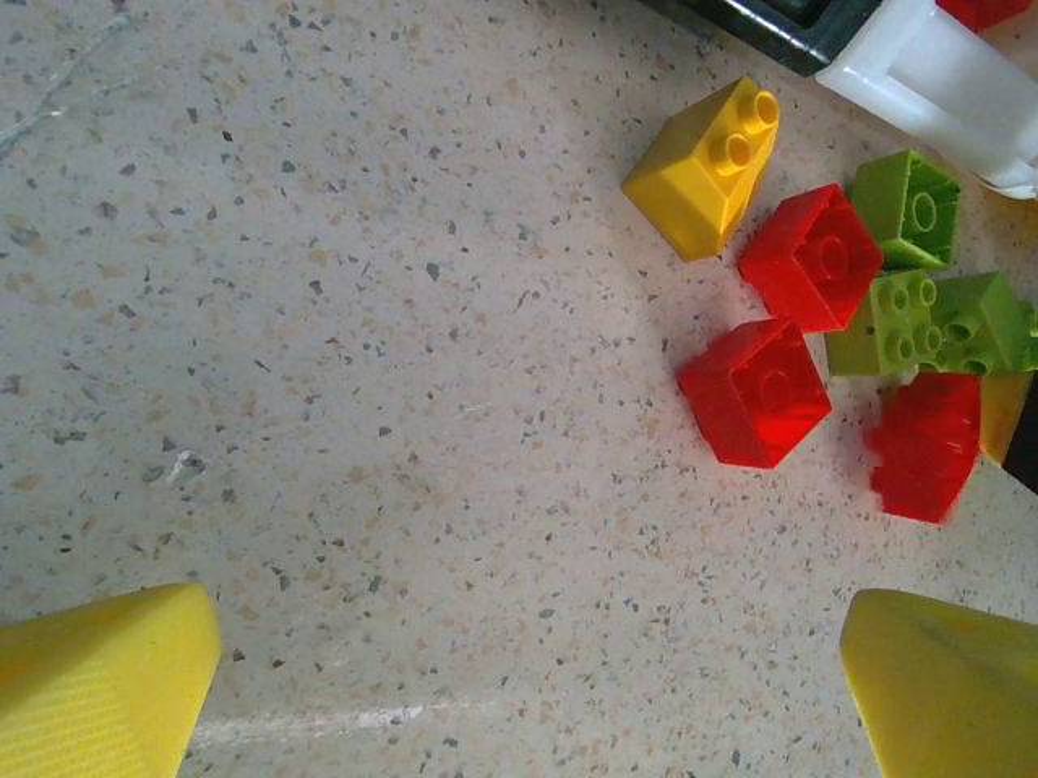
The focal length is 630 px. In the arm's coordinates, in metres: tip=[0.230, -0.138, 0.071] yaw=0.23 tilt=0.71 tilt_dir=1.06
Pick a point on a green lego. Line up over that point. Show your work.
Green lego: at (902, 195)
Spot straight below the gripper: (396, 543)
Gap right in the image ≈ 0.158 m
Gap up in the image ≈ 0.100 m
Image right, in the arm's axes = (cos(yaw), sin(yaw)) = (cos(0.23), sin(0.23)) = (0.974, 0.228)
Image up, in the arm's axes = (-sin(yaw), cos(yaw)) = (-0.228, 0.974)
Move = gap right × image right + gap up × image up = 0.158 × (0.974, 0.228) + 0.100 × (-0.228, 0.974) = (0.131, 0.133) m
Target = tip + move = (0.230, -0.138) + (0.131, 0.133) = (0.361, -0.005) m
Length of the move = √(0.131² + 0.133²) = 0.187 m
Already lined up (within 0.02 m)? 0.187 ≥ 0.02, so no
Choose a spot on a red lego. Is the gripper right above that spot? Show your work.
Red lego: at (754, 393)
Spot straight below the gripper: (396, 543)
Gap right in the image ≈ 0.093 m
Gap up in the image ≈ 0.035 m
Image right, in the arm's axes = (cos(yaw), sin(yaw)) = (cos(0.23), sin(0.23)) = (0.974, 0.228)
Image up, in the arm's axes = (-sin(yaw), cos(yaw)) = (-0.228, 0.974)
Move = gap right × image right + gap up × image up = 0.093 × (0.974, 0.228) + 0.035 × (-0.228, 0.974) = (0.083, 0.055) m
Target = tip + move = (0.230, -0.138) + (0.083, 0.055) = (0.313, -0.083) m
Length of the move = √(0.083² + 0.055²) = 0.100 m
Lined up (within 0.02 m)? 0.100 ≥ 0.02, so no
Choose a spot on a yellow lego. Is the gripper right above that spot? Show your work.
Yellow lego: at (693, 182)
Spot straight below the gripper: (396, 543)
Gap right in the image ≈ 0.069 m
Gap up in the image ≈ 0.089 m
Image right, in the arm's axes = (cos(yaw), sin(yaw)) = (cos(0.23), sin(0.23)) = (0.974, 0.228)
Image up, in the arm's axes = (-sin(yaw), cos(yaw)) = (-0.228, 0.974)
Move = gap right × image right + gap up × image up = 0.069 × (0.974, 0.228) + 0.089 × (-0.228, 0.974) = (0.047, 0.102) m
Target = tip + move = (0.230, -0.138) + (0.047, 0.102) = (0.277, -0.036) m
Length of the move = √(0.047² + 0.102²) = 0.112 m
Lined up (within 0.02 m)? 0.112 ≥ 0.02, so no
